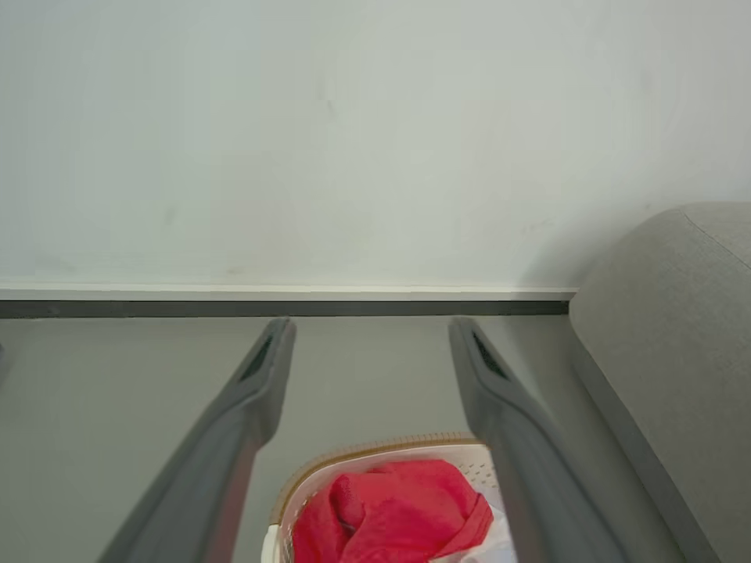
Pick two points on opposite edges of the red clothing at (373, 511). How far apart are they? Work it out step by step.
Actual size ≈ 18.9 cm
Edges: (302, 511), (490, 511)
Size in the image = 490 - 302 = 188 px
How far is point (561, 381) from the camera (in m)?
0.67
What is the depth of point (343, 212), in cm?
57.2
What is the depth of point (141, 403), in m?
0.54
